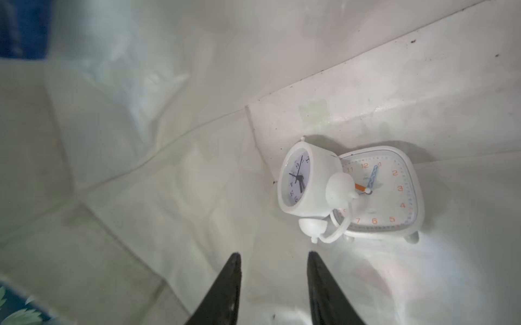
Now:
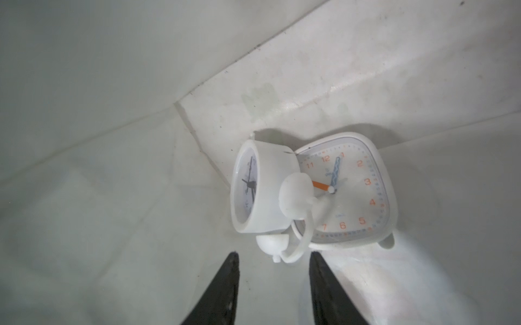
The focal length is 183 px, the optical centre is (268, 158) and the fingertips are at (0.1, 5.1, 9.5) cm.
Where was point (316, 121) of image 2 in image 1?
[359, 133]
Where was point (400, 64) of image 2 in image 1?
[438, 97]
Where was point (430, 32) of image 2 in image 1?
[467, 74]
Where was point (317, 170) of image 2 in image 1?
[356, 174]
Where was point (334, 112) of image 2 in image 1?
[376, 128]
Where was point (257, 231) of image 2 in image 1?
[301, 215]
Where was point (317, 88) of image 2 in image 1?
[364, 107]
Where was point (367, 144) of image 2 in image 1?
[403, 157]
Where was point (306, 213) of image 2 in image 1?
[348, 205]
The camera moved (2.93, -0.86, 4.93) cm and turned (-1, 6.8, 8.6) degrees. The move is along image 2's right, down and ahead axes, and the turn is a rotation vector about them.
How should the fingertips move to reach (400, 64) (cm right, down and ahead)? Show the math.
Match in image 1: (438, 97)
Lens distortion: small, but non-square pixels can throw off triangulation
Estimated depth ≈ 11.9 cm
Right of the camera ≈ 8.6 cm
Down from the camera ≈ -5.7 cm
From the fingertips = (right, down, depth) - fingertips = (8.6, -5.7, 11.9) - (0.1, 5.1, 9.5) = (8.5, -10.8, 2.4) cm
Would closing now pinch that exact spot? no
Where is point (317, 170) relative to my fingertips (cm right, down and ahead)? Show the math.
Match in image 1: (356, 174)
Lens distortion: small
Corrected for the turn = (356, 174) rotated by (1, -6.8, -8.6) degrees = (332, 159)
Parallax in x = 332 - 317 = 15 px
Pixels from centre = 332 - 268 = 64 px
Depth = (focal length * move right - pixels from centre * move ahead) / parallax = (183 * 2.93 - 64 * 4.93) / 15 = (536.19 - 315.52) / 15 = 220.67 / 15 = 14.7 cm
Right of the camera = (x - centre x) * depth / focal length = (317 - 268) * 14.7 / 183 = 3.9 cm
Down from the camera = (y - centre y) * depth / focal length = (170 - 158) * 14.7 / 183 = 1.0 cm
From the fingertips = (right, down, depth) - fingertips = (3.9, 1.0, 14.7) - (0.1, 5.1, 9.5) = (3.8, -4.1, 5.2) cm
Would closing now pinch that exact spot? no
